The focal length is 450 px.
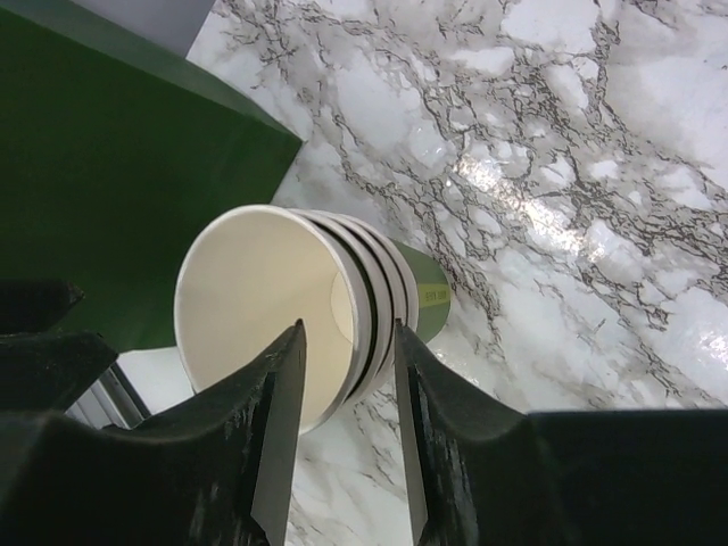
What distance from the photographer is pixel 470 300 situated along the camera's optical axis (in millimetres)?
291

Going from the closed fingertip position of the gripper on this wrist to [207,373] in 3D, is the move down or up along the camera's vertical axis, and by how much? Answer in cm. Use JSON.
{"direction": "down", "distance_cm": 2.2}

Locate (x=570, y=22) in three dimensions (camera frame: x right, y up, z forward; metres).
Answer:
(0.121, 0.151, 0.263)

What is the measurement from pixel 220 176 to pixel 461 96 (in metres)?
0.172

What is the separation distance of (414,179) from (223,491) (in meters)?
0.268

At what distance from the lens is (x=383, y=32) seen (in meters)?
0.318

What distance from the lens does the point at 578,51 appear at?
0.261m

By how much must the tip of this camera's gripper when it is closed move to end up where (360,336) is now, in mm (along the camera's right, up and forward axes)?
(4, -1, 0)

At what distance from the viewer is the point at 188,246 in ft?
1.081

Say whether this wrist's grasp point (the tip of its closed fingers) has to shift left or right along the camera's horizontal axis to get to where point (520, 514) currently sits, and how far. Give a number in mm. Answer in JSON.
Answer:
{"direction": "right", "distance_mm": 19}

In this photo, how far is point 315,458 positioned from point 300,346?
0.242 meters

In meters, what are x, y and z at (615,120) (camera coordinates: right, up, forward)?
(0.142, 0.089, 0.253)

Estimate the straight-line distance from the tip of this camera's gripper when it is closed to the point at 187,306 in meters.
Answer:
0.081

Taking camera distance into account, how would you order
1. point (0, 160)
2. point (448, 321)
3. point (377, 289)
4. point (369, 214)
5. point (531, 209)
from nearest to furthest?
point (377, 289) < point (0, 160) < point (531, 209) < point (448, 321) < point (369, 214)

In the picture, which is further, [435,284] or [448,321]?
[448,321]

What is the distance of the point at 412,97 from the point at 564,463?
30.9 centimetres

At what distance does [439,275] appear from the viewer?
28.0 cm

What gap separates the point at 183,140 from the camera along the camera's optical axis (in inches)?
10.53

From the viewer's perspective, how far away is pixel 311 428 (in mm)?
159

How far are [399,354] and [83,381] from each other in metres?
0.089

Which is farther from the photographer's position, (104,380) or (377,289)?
(104,380)

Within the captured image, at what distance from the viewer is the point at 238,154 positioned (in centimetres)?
30.8

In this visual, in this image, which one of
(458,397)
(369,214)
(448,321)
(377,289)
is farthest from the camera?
(369,214)

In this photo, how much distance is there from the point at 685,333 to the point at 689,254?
4.3 cm

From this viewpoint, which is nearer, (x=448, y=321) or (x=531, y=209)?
(x=531, y=209)

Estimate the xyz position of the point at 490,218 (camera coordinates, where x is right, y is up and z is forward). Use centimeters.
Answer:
(7.9, 3.6, 28.5)

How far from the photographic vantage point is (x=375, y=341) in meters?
0.162
